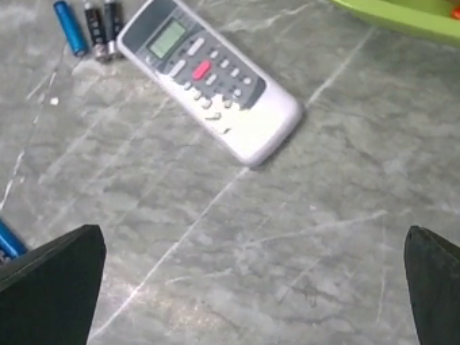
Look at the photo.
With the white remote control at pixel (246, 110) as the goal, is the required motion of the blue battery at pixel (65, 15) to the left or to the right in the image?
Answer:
Right
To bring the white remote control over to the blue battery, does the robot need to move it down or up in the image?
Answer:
Up
